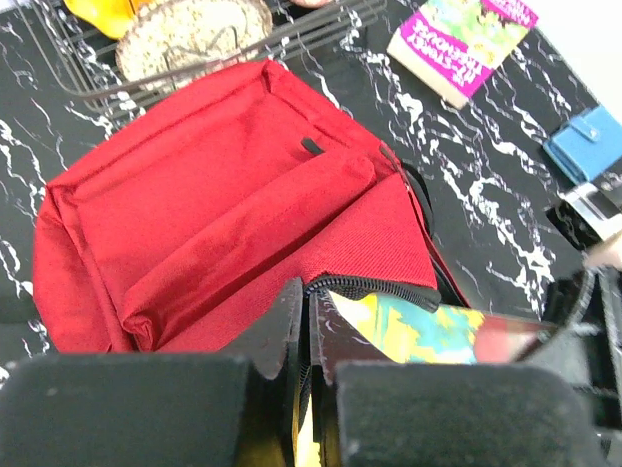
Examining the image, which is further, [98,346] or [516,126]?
[516,126]

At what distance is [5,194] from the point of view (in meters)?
0.42

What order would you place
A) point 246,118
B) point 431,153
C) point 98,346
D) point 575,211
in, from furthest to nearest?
point 431,153 → point 246,118 → point 98,346 → point 575,211

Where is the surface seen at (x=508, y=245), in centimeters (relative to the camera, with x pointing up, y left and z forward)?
(-1.5, -24.6, 48.3)

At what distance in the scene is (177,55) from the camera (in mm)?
418

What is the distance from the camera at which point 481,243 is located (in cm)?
47.8

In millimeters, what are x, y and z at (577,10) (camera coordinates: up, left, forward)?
(331, -395, 577)

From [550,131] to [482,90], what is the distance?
11.0 centimetres

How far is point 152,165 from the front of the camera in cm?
39.2

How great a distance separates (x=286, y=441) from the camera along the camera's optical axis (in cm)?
6.3

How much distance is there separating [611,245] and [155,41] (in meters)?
0.44

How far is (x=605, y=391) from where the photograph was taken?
231mm

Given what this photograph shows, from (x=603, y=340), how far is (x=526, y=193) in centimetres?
31.1

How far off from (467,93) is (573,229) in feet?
0.93

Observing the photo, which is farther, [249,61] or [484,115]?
[484,115]

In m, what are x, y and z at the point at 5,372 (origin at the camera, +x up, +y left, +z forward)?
(-0.135, 0.297, 0.374)

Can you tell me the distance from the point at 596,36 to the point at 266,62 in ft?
1.65

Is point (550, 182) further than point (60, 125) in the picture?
Yes

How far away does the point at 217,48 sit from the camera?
0.43m

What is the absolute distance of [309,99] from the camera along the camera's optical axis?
433mm

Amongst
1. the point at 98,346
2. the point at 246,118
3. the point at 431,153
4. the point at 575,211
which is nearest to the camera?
the point at 575,211

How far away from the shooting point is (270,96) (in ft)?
1.42

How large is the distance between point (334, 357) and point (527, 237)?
494mm
